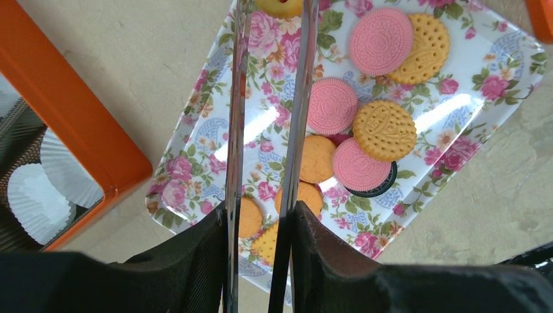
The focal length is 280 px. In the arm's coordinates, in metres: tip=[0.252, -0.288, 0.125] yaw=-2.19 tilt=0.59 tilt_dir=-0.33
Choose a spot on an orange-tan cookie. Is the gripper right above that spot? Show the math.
Orange-tan cookie: pixel (385, 130)
Going straight down, the gripper lands at: (294, 156)
Offset right in the image ≈ 0.070 m
Offset up in the image ≈ 0.030 m
Image right, in the arm's axes = (cos(yaw), sin(yaw)) = (cos(-2.19), sin(-2.19)) = (-0.580, -0.814)
Image up, in the arm's axes = (-sin(yaw), cos(yaw)) = (0.814, -0.580)
Move = offset right · image right + offset up · image up = 0.070 · (-0.580, -0.814) + 0.030 · (0.814, -0.580) = (-0.016, -0.074) m
Target = tip + move = (0.252, -0.288) + (-0.016, -0.074) = (0.236, -0.362) m
Distance to move = √((-0.016)² + (-0.074)²) = 0.076 m
Lined up (within 0.02 m)? 0.076 ≥ 0.02, so no
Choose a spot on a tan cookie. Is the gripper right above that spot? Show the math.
Tan cookie: pixel (425, 61)
Going straight down, the gripper lands at: (294, 156)
Offset right in the image ≈ 0.095 m
Offset up in the image ≈ 0.079 m
Image right, in the arm's axes = (cos(yaw), sin(yaw)) = (cos(-2.19), sin(-2.19)) = (-0.580, -0.814)
Image up, in the arm's axes = (-sin(yaw), cos(yaw)) = (0.814, -0.580)
Move = offset right · image right + offset up · image up = 0.095 · (-0.580, -0.814) + 0.079 · (0.814, -0.580) = (0.009, -0.123) m
Target = tip + move = (0.252, -0.288) + (0.009, -0.123) = (0.261, -0.411) m
Distance to move = √(0.009² + (-0.123)²) = 0.123 m
Lined up (within 0.02 m)? 0.123 ≥ 0.02, so no
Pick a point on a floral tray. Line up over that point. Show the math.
Floral tray: pixel (465, 101)
Going straight down, the gripper lands at: (294, 156)
Offset right in the image ≈ 0.131 m
Offset up in the image ≈ 0.050 m
Image right, in the arm's axes = (cos(yaw), sin(yaw)) = (cos(-2.19), sin(-2.19)) = (-0.580, -0.814)
Image up, in the arm's axes = (-sin(yaw), cos(yaw)) = (0.814, -0.580)
Move = offset right · image right + offset up · image up = 0.131 · (-0.580, -0.814) + 0.050 · (0.814, -0.580) = (-0.035, -0.136) m
Target = tip + move = (0.252, -0.288) + (-0.035, -0.136) = (0.217, -0.424) m
Distance to move = √((-0.035)² + (-0.136)²) = 0.140 m
Lined up before moving (within 0.02 m)? 0.140 ≥ 0.02, so no
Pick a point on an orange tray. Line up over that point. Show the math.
Orange tray: pixel (39, 73)
Going straight down, the gripper lands at: (294, 156)
Offset right in the image ≈ -0.208 m
Offset up in the image ≈ 0.071 m
Image right, in the arm's axes = (cos(yaw), sin(yaw)) = (cos(-2.19), sin(-2.19)) = (-0.580, -0.814)
Image up, in the arm's axes = (-sin(yaw), cos(yaw)) = (0.814, -0.580)
Move = offset right · image right + offset up · image up = -0.208 · (-0.580, -0.814) + 0.071 · (0.814, -0.580) = (0.178, 0.128) m
Target = tip + move = (0.252, -0.288) + (0.178, 0.128) = (0.430, -0.160) m
Distance to move = √(0.178² + 0.128²) = 0.219 m
Lined up before moving (within 0.02 m)? 0.219 ≥ 0.02, so no
